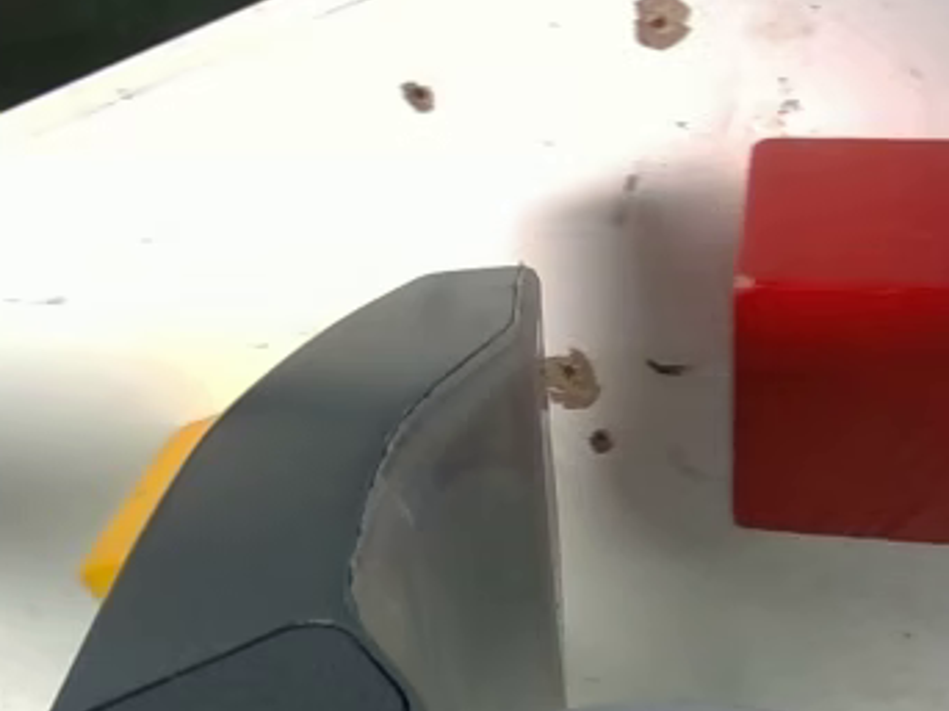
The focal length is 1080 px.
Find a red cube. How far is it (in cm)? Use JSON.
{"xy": [911, 341], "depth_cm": 12.5}
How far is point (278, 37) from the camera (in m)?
0.163
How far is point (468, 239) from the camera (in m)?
0.178
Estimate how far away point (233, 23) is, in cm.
16.4
